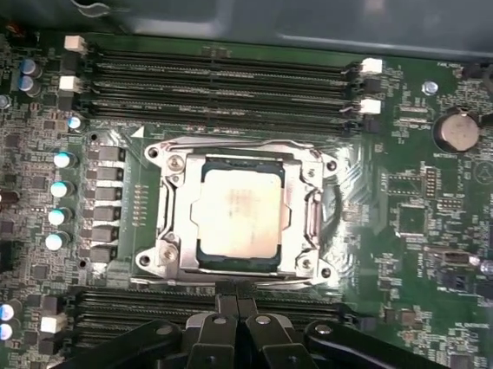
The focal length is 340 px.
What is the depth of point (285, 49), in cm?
18.7
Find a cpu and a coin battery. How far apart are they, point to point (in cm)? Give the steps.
Cpu: pixel (237, 213), depth ≈ 17.5 cm
Coin battery: pixel (456, 129), depth ≈ 18.2 cm
Offset across the image ≈ 12.6 cm
Depth offset = 18.2 - 17.5 = 0.7 cm
Distance = √(offset across the image² + depth offset²) = √(12.6² + 0.7²) = 12.6 cm
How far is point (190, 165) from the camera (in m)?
0.18
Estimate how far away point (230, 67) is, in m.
0.18
